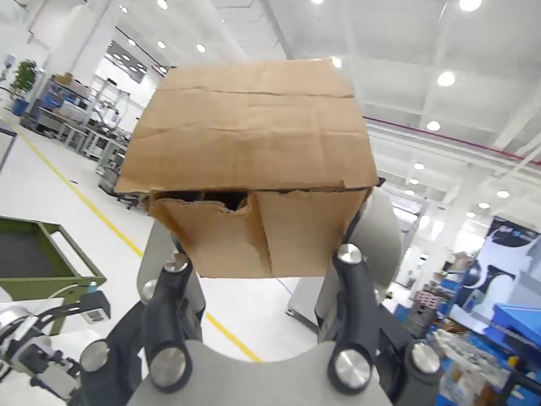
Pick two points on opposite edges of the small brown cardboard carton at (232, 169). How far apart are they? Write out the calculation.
Physical size ≈ 7.8 cm
Edges: (121, 173), (374, 165)
Apparent size = √((374 - 121)² + (173 - 165)²) = 253 px
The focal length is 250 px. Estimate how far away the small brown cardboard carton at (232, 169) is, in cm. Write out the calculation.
Depth = focal length × physical size / apparent size = 250 × 7.8 / 253 = 7.7 cm
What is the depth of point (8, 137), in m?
1.41
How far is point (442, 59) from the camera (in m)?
3.59
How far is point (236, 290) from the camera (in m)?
3.11
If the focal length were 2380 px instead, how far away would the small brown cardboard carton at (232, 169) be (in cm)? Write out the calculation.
Depth = focal length × physical size / apparent size = 2380 × 7.8 / 253 = 73.4 cm
